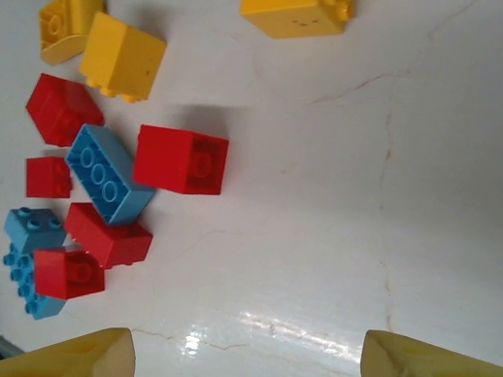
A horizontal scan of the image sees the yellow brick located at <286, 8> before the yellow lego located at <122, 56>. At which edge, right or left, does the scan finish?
left
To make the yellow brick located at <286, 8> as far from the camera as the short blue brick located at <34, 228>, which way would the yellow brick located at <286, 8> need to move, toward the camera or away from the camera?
away from the camera
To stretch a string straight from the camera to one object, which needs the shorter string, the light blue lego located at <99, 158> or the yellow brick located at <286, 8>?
the yellow brick
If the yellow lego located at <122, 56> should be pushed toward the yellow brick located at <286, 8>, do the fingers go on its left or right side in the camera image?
left
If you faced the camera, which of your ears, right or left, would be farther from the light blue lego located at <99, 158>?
left
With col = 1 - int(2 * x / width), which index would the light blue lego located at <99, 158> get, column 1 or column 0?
column 1
